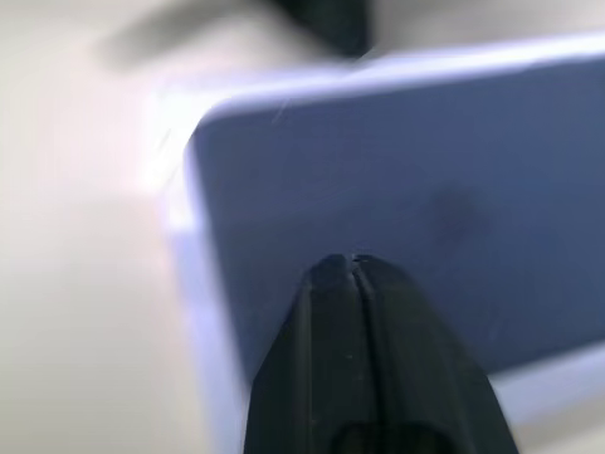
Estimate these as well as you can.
how far pixel (391, 394) from pixel (561, 361)
Measure in m. Roughly is fine. Leave out the unit.
=> 0.06
Please report the distance between the lens and pixel (457, 372). Measure in m. Roughly is fine. Leave out the unit.
=> 0.06
What's the distance from my viewpoint to pixel (228, 149), in m? Roughly is fine. Leave out the unit.
=> 0.11
What distance is pixel (391, 394) from the camera at, in m? Roughly is fine. Leave out the unit.
=> 0.06
